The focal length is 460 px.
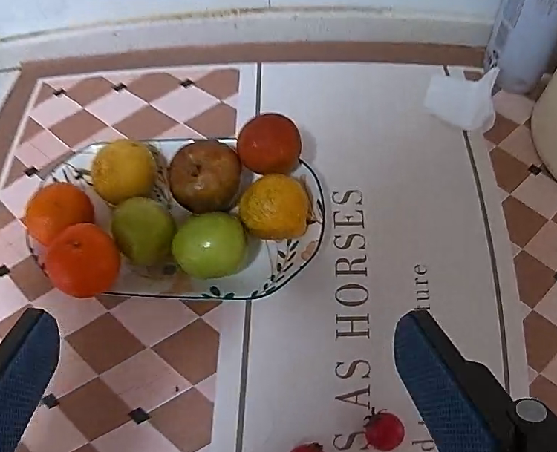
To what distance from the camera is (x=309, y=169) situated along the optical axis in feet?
1.363

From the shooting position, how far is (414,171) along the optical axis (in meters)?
0.448

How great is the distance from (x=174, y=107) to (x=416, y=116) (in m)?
0.270

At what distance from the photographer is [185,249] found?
35.9 centimetres

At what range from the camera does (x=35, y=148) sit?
18.70 inches

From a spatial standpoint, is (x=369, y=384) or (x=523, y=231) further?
(x=523, y=231)

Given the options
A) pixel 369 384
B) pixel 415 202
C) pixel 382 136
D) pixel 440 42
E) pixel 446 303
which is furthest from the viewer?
pixel 440 42

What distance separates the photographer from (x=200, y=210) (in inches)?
15.27

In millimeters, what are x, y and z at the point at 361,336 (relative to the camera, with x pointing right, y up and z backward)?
(71, -93, -376)

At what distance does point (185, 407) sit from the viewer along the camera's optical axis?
1.155 ft

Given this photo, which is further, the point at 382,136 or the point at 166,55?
the point at 166,55

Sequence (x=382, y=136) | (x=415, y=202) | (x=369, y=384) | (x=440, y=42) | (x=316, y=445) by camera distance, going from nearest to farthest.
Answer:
(x=316, y=445), (x=369, y=384), (x=415, y=202), (x=382, y=136), (x=440, y=42)

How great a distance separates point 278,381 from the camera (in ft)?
1.187

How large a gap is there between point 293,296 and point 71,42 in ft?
1.389

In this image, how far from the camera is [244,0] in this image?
489 mm

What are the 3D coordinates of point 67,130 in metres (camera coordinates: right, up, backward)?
(-0.244, 0.109, -0.485)

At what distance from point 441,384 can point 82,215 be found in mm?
361

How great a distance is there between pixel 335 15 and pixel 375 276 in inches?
12.08

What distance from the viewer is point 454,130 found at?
0.469 metres

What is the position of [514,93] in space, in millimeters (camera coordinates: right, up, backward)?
(293, 153, -492)

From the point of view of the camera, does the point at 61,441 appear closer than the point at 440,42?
Yes

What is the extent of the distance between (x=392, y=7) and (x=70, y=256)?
44.6 centimetres

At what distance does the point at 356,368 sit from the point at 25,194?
38.1 cm
